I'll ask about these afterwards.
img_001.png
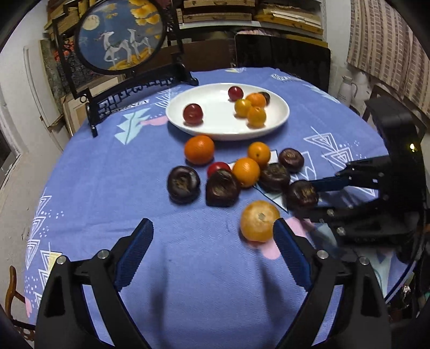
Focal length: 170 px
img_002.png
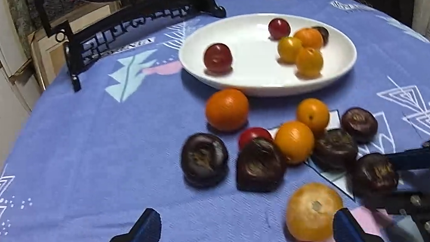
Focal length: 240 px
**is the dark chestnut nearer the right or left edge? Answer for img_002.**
Right

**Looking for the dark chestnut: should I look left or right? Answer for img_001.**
Right

